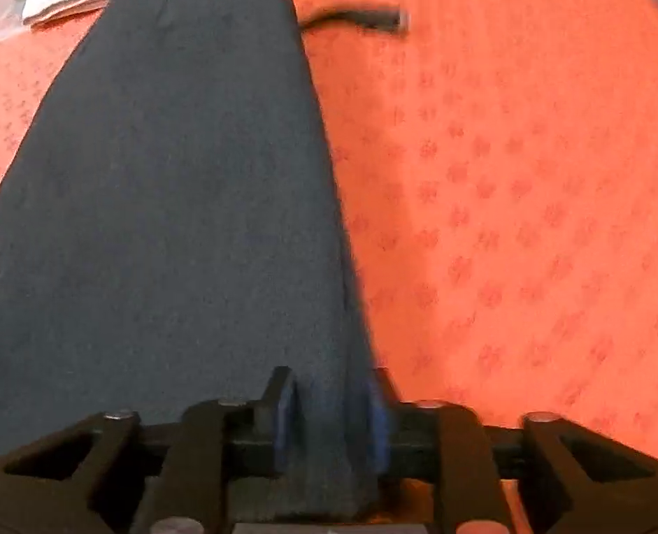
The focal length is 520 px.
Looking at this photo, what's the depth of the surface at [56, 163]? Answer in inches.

About 9.4 inches.

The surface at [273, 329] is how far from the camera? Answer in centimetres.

It's about 16.0 centimetres away.

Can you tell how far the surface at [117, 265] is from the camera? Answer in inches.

Roughly 7.7 inches from the viewpoint.

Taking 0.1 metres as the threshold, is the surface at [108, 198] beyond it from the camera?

yep

